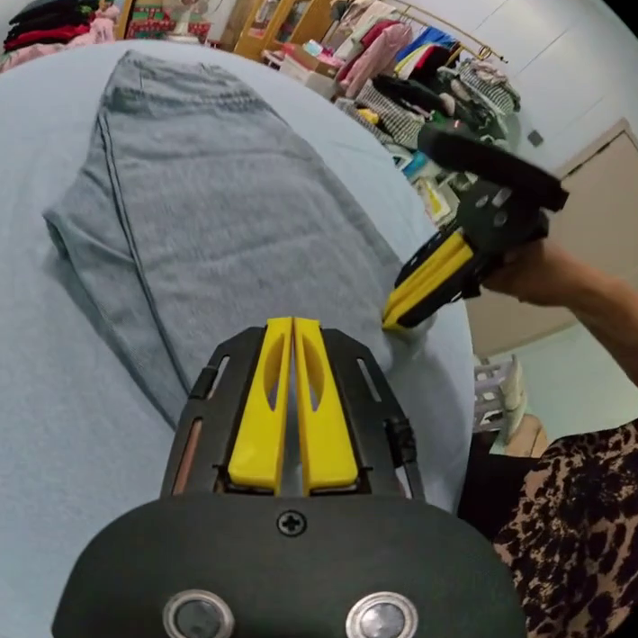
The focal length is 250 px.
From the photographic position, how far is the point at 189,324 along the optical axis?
0.15m

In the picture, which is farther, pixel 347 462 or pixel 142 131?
pixel 142 131

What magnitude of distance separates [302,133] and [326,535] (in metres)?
0.48

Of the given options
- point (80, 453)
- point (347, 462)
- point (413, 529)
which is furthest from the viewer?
point (80, 453)

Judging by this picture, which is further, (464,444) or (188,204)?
(464,444)

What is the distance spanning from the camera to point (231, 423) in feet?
0.23

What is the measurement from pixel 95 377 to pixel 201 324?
0.08m

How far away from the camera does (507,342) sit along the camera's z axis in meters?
1.61

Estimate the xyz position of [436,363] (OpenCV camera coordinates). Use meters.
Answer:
(0.151, 0.054, 0.305)

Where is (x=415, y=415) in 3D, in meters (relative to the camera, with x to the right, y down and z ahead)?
(0.104, 0.101, 0.252)

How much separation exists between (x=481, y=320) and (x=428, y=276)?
192.4 cm

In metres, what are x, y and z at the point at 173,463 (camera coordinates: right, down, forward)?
(-0.041, 0.041, 0.057)

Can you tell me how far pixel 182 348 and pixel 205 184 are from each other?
163 millimetres

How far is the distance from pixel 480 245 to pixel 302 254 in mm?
156

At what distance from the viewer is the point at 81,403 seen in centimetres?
11.0

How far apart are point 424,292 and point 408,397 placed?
11.2 cm

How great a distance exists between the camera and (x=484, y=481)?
264mm

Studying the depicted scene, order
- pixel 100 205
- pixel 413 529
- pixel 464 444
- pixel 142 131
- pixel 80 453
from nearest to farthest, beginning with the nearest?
pixel 413 529 < pixel 80 453 < pixel 100 205 < pixel 142 131 < pixel 464 444

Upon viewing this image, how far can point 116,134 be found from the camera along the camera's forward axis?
16.5 centimetres

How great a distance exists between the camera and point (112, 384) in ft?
0.41

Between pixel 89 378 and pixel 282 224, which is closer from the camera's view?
pixel 89 378

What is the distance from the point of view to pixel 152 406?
0.440 feet

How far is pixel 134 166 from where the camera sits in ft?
0.56
